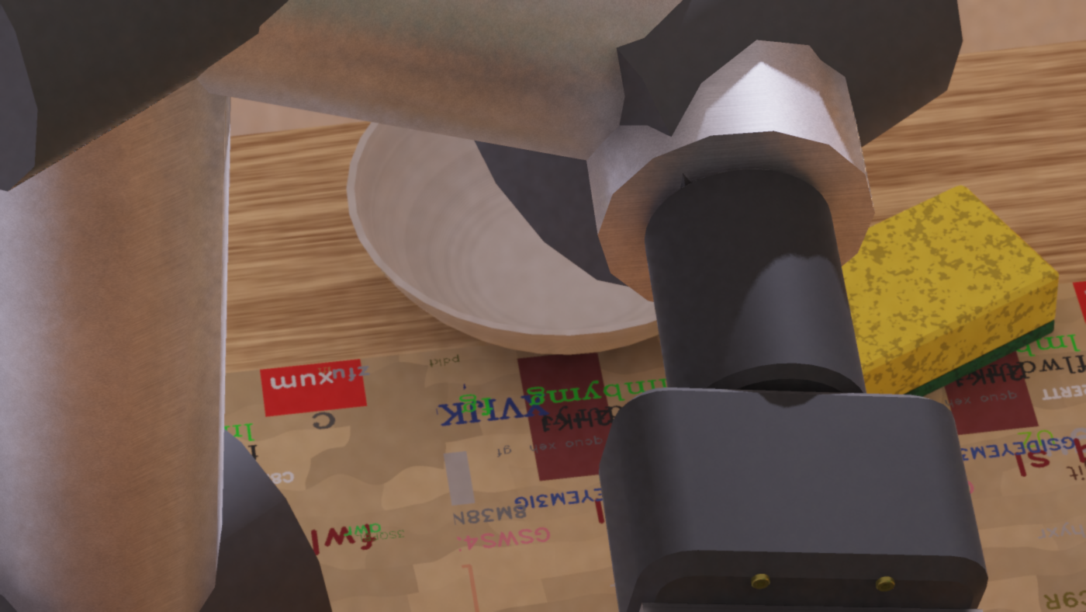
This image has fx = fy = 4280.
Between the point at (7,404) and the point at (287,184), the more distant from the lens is the point at (287,184).
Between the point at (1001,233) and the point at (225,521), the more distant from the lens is the point at (1001,233).
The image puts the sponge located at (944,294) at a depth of 1.64 m.
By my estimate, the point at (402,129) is 1.70 m from the camera.
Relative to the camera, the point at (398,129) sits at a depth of 1.70 m.
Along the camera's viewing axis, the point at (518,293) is 1.68 m out.
